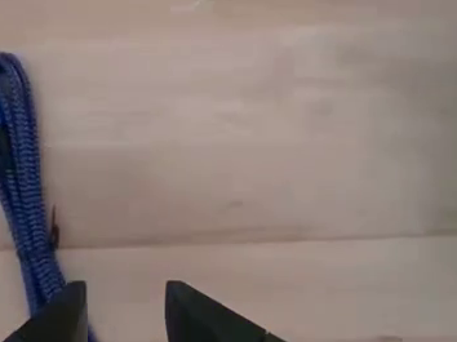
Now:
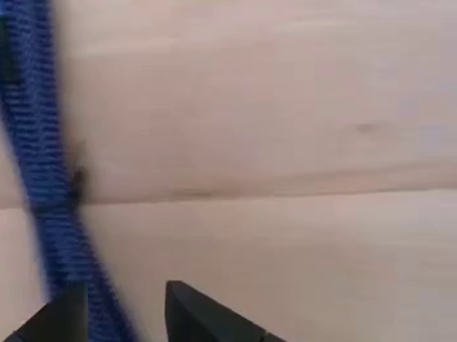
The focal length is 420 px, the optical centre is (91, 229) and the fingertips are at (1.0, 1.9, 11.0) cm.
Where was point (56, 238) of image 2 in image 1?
[38, 270]
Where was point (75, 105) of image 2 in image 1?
[52, 181]
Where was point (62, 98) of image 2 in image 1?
[42, 175]
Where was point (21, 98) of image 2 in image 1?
[15, 178]
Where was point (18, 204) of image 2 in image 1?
[7, 248]
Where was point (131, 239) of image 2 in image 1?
[90, 273]
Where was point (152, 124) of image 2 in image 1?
[105, 196]
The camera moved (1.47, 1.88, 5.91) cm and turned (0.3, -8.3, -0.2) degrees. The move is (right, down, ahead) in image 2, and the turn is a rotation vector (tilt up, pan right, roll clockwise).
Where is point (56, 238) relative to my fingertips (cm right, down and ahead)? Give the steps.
Match in image 1: (38, 270)
Lens distortion: small
Without the rotation = (38, 270) rotated by (-0.3, 8.3, 0.2) degrees = (99, 272)
Parallax in x = 99 − 56 = 43 px
Pixels from centre = 99 − 91 = 8 px
Depth = (focal length × move right − pixels from centre × move ahead) ÷ parallax = (420 × 1.47 − 8 × 5.91) ÷ 43 = (617.4 − 47.28) ÷ 43 = 570.12 ÷ 43 = 13.3 cm
Right of the camera = (x − centre x) × depth ÷ focal length = (56 − 91) × 13.3 ÷ 420 = -1.1 cm
Down from the camera = (y − centre y) × depth ÷ focal length = (238 − 229) × 13.3 ÷ 420 = 0.3 cm
From the fingertips = (right, down, depth) − fingertips = (-1.1, 0.3, 13.3) − (1.0, 1.9, 11.0) = (-2.1, -1.6, 2.3) cm
Between the fingers? no
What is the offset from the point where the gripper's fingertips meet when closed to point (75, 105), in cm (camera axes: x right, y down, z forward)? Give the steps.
Match in image 1: (52, 181)
Lens distortion: small
Without the rotation = (52, 181) rotated by (-0.3, 8.3, 0.2) degrees = (113, 183)
Parallax in y = 183 − 105 = 78 px
Pixels from centre = 183 − 229 = -46 px
Depth = (focal length × move down − pixels from centre × move ahead) ÷ parallax = (420 × 1.88 − (-46) × 5.91) ÷ 78 = (789.6 − (-271.86)) ÷ 78 = 1061.46 ÷ 78 = 13.6 cm
Right of the camera = (x − centre x) × depth ÷ focal length = (75 − 91) × 13.6 ÷ 420 = -0.5 cm
Down from the camera = (y − centre y) × depth ÷ focal length = (105 − 229) × 13.6 ÷ 420 = -4.0 cm
From the fingertips = (right, down, depth) − fingertips = (-0.5, -4.0, 13.6) − (1.0, 1.9, 11.0) = (-1.5, -5.9, 2.6) cm
Between the fingers? no
